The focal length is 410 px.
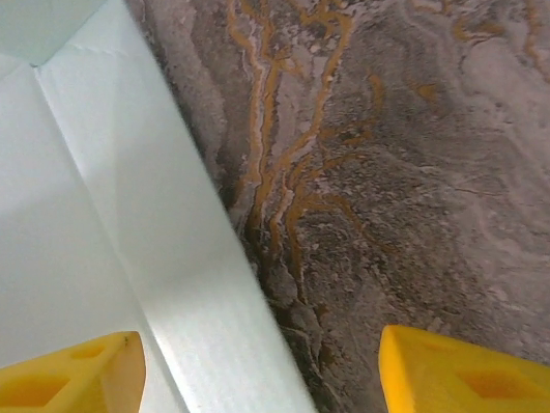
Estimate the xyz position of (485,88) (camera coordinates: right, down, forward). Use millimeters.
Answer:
(49, -27, 95)

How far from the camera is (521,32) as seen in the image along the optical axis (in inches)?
3.62

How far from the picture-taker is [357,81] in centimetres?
10.1

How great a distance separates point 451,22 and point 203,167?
7.1 cm

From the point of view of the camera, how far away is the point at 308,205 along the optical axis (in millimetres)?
108

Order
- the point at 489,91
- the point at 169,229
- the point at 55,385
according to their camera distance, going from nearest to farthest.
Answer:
the point at 55,385 < the point at 489,91 < the point at 169,229

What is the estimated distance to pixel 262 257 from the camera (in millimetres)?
113

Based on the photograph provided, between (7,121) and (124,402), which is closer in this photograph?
(124,402)

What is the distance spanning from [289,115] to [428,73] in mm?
35

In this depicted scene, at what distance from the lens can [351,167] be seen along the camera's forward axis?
0.10 meters

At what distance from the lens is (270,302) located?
0.374 ft

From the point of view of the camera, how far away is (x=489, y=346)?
103 millimetres

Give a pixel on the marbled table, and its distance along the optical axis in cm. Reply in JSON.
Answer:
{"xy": [410, 154], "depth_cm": 10.1}

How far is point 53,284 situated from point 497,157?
133mm

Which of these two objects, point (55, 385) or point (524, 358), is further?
point (524, 358)

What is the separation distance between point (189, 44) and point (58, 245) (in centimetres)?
7.4

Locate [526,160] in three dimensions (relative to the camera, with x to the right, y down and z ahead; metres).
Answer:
(0.058, -0.011, 0.096)

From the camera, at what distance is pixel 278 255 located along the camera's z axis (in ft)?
0.37
